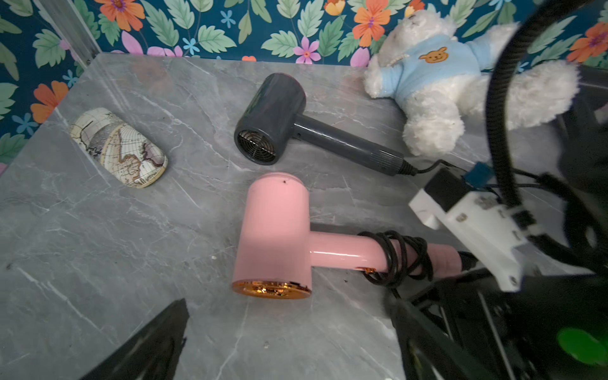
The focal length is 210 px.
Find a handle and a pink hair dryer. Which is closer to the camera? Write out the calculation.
Handle: at (364, 152), depth ≈ 30.7 cm
Pink hair dryer: at (281, 248), depth ≈ 18.5 cm
Comparison: 18.5 < 30.7
Answer: pink hair dryer
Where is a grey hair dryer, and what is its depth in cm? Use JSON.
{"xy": [273, 120], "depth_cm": 28.1}
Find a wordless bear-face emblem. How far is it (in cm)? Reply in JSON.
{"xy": [438, 56], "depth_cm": 34.1}
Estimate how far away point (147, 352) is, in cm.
6.9
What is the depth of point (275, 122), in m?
0.28
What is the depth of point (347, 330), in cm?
22.0
